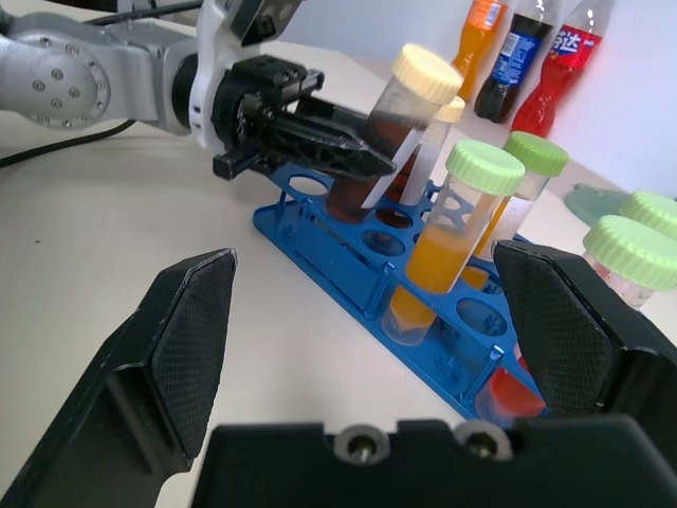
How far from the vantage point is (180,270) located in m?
0.081

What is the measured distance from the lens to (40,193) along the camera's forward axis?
0.863ft

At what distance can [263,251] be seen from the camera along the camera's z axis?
0.932 feet

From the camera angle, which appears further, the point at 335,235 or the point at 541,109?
the point at 541,109

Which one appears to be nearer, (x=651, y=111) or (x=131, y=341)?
(x=131, y=341)

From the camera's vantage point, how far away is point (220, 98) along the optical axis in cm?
23.2

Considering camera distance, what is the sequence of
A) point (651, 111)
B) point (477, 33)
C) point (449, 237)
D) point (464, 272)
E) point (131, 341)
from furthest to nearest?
1. point (477, 33)
2. point (651, 111)
3. point (464, 272)
4. point (449, 237)
5. point (131, 341)

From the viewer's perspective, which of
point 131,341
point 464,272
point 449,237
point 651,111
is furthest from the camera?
point 651,111

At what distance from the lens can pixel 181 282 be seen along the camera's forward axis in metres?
0.076

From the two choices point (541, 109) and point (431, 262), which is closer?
point (431, 262)

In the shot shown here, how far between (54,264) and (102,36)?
13.2 centimetres

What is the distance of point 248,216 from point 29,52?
0.156 meters

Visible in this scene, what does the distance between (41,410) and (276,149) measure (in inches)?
6.57

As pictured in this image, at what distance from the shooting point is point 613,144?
24.66 inches

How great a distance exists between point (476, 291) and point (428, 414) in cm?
7.1

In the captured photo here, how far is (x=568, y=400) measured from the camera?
2.89 inches

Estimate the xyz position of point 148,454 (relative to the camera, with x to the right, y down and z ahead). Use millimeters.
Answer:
(-30, 32, 66)

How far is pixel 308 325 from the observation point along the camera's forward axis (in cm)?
24.3

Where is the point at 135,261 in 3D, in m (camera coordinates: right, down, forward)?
(-0.114, 0.005, 0.240)

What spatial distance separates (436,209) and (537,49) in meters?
0.628

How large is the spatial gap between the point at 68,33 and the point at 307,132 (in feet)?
0.466

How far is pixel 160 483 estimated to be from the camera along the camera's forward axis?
70 millimetres

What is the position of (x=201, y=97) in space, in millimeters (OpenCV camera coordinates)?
(-73, -85, 229)
